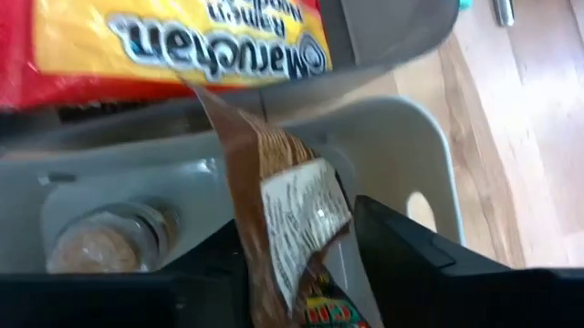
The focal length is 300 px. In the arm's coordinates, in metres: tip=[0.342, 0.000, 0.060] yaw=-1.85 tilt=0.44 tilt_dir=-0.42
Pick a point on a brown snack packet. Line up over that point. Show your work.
Brown snack packet: at (283, 210)
Spot straight below the gripper: (317, 211)
Error right in the picture: about -0.014 m
Error up in the picture: about 0.002 m
Picture right, in the arm's axes = (cos(yaw), sin(yaw)) = (cos(-1.85), sin(-1.85)) = (-0.276, -0.961)
Picture up, in the arm's axes = (-sin(yaw), cos(yaw)) = (0.961, -0.276)
Move = error right * picture right + error up * picture up = -0.014 * (-0.276, -0.961) + 0.002 * (0.961, -0.276) = (0.006, 0.013) m
Target = tip + move = (0.342, 0.000) + (0.006, 0.013) = (0.348, 0.013) m
Length of the move = sqrt(0.006^2 + 0.013^2) = 0.014 m
Lined up before moving (within 0.02 m)? 0.014 < 0.02, so yes
